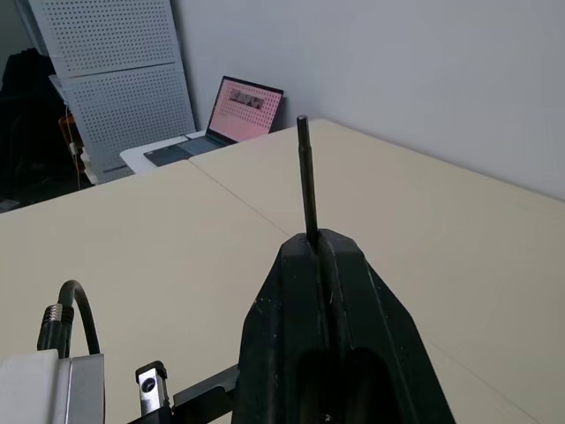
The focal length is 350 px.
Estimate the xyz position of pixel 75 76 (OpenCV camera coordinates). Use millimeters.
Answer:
(-716, -492, 1225)

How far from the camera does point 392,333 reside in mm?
63

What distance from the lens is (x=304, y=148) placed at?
0.095 meters

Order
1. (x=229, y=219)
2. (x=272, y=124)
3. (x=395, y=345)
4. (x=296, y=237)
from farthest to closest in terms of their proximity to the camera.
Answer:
(x=272, y=124) → (x=229, y=219) → (x=296, y=237) → (x=395, y=345)

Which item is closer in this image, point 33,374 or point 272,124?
point 33,374

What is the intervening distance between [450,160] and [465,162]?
0.095 feet

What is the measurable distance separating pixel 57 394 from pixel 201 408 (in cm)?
7.8

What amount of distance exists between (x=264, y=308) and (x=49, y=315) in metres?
0.101

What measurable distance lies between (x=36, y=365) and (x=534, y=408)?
0.343 meters

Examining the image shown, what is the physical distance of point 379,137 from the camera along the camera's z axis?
2.556 ft

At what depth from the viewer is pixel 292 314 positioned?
0.209 ft

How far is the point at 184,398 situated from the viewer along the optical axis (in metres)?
0.160

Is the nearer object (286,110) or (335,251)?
(335,251)

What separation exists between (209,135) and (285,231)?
2.692 feet

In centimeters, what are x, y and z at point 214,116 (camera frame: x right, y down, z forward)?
(-21.1, -33.8, 119.6)

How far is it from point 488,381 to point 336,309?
308mm

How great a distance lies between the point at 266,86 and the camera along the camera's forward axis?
3.351 ft

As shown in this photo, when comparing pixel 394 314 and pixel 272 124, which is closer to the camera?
pixel 394 314

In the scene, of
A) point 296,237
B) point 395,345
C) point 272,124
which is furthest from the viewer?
point 272,124

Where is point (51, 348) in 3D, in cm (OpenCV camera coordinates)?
(-7.2, 4.3, 11.0)

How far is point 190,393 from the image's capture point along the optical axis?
6.36 inches

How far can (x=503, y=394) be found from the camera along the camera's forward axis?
282 mm

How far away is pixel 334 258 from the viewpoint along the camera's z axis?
7.6cm
